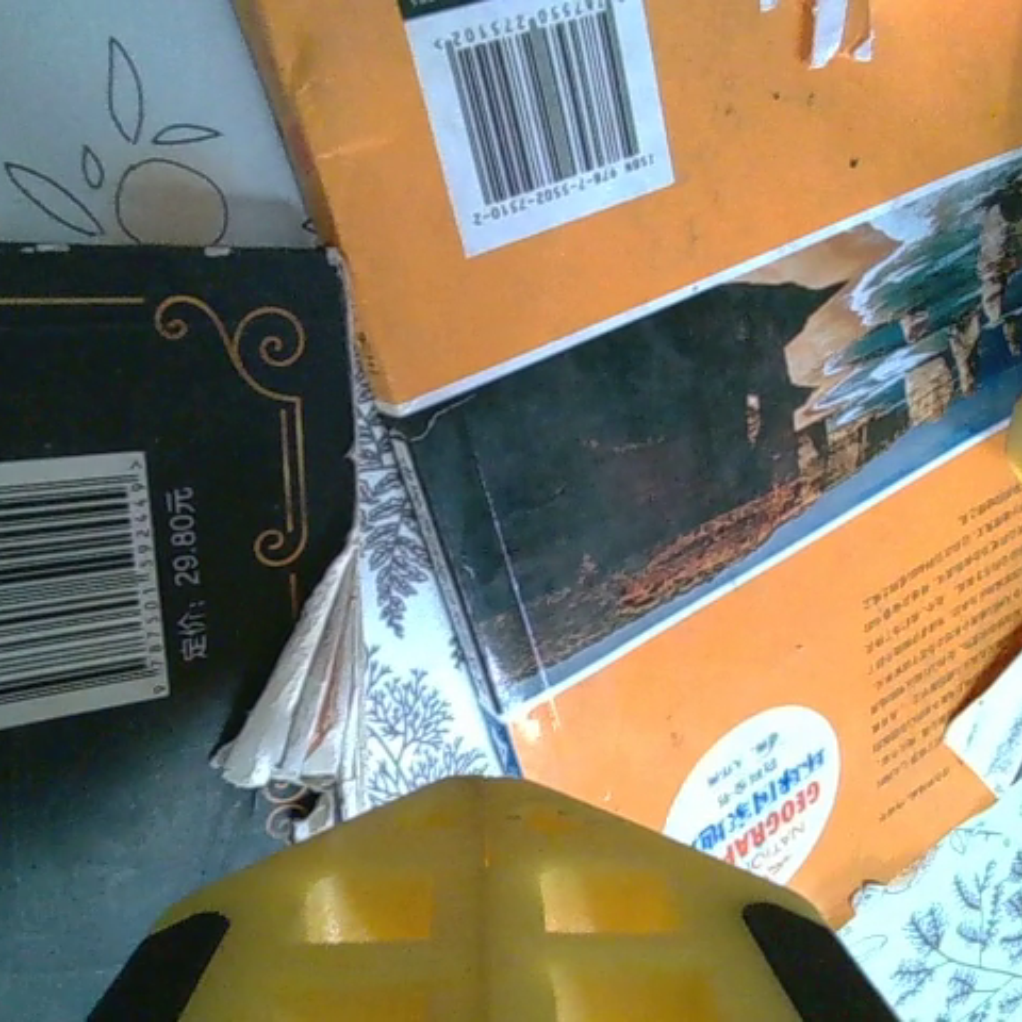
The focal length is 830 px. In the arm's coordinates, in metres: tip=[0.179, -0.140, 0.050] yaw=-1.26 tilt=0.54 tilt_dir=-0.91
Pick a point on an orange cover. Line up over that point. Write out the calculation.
Orange cover: at (786, 150)
Going straight down, the gripper lands at: (355, 677)
Error right in the picture: about 0.070 m
Error up in the picture: about 0.077 m
Picture right, in the arm's axes = (cos(yaw), sin(yaw)) = (cos(-1.26), sin(-1.26)) = (0.306, -0.952)
Picture up, in the arm's axes = (-sin(yaw), cos(yaw)) = (0.952, 0.306)
Move = error right * picture right + error up * picture up = 0.070 * (0.306, -0.952) + 0.077 * (0.952, 0.306) = (0.095, -0.043) m
New position = tip + move = (0.179, -0.140) + (0.095, -0.043) = (0.274, -0.183) m
Distance to move = sqrt(0.095^2 + (-0.043)^2) = 0.104 m
Lined up already (within 0.02 m)? 0.104 >= 0.02, so no
